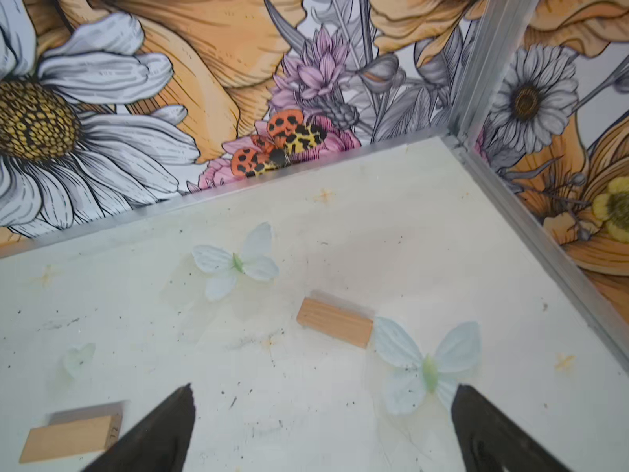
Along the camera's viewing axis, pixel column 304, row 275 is 31.2 cm out.
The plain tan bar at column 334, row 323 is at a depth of 26.3 cm.
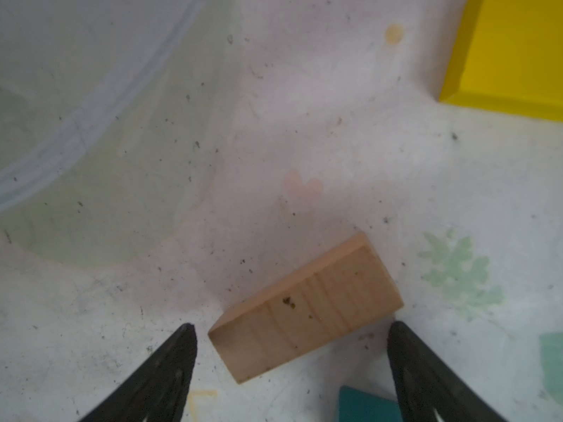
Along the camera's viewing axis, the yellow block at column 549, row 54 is 5.8 cm out.
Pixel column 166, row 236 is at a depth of 11.6 cm.
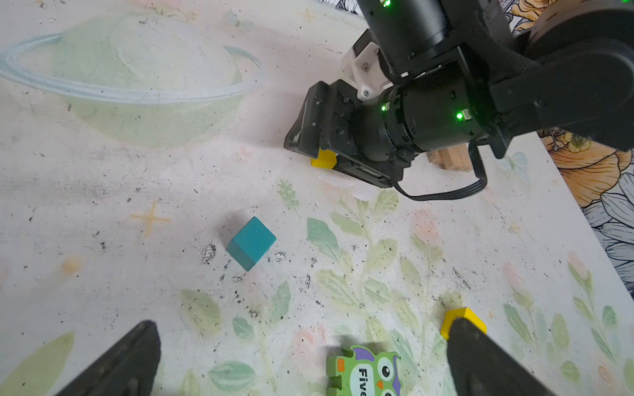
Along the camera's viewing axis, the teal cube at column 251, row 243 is 26.9 cm out.
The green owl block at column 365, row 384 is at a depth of 27.8 cm.
